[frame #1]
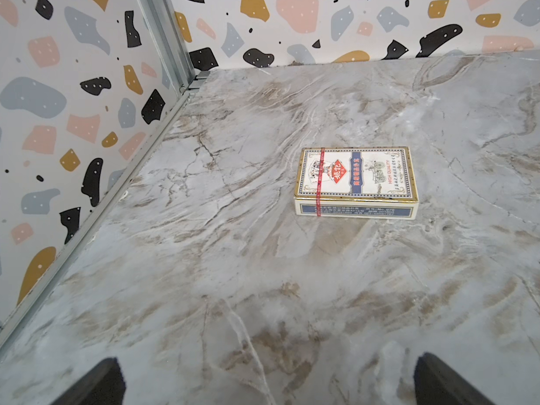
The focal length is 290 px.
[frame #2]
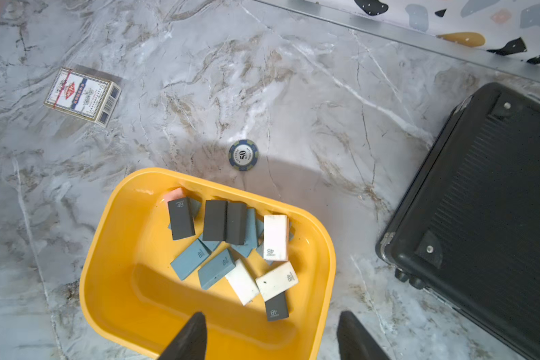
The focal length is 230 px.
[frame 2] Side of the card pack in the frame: left.
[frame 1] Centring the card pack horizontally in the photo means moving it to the left.
